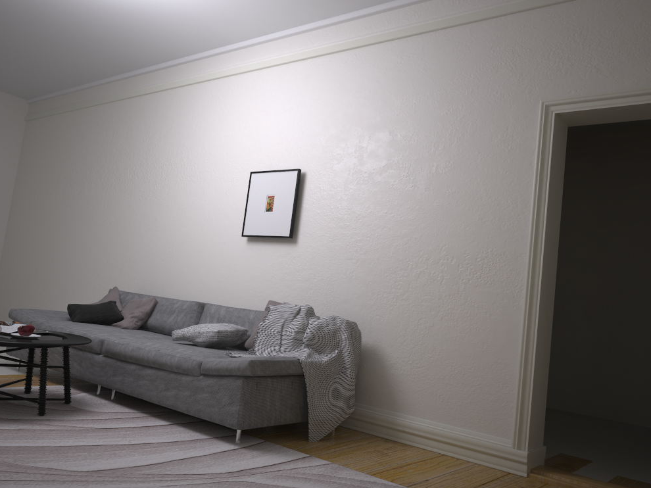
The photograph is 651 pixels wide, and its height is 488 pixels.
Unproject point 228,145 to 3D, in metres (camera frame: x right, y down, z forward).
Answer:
(-0.91, -0.93, 5.49)

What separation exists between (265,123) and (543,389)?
319 centimetres

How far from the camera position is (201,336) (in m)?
4.08

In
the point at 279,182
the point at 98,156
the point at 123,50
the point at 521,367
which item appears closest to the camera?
the point at 521,367

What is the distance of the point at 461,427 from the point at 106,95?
5.69 m

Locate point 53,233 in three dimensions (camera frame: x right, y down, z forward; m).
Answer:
(-3.36, -0.13, 7.34)

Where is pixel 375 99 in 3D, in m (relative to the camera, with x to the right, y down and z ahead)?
(0.38, -1.11, 4.47)

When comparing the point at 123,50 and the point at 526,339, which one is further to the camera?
the point at 123,50

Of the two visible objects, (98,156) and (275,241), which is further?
(98,156)

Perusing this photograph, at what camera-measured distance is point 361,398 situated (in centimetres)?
412

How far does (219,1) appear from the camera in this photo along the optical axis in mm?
4814

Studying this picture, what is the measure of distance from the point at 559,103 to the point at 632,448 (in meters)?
2.95

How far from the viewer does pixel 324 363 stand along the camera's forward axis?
3.72 meters

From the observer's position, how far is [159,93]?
20.8 ft

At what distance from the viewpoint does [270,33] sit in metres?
5.26

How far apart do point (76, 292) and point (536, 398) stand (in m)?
5.31

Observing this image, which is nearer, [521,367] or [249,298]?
[521,367]

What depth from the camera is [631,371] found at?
19.8 ft

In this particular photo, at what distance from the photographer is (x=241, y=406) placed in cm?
326

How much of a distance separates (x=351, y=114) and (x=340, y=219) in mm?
845

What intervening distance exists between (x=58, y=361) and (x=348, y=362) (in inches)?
90.4

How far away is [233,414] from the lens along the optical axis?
10.7 feet

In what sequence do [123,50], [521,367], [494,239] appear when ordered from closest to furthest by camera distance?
[521,367], [494,239], [123,50]
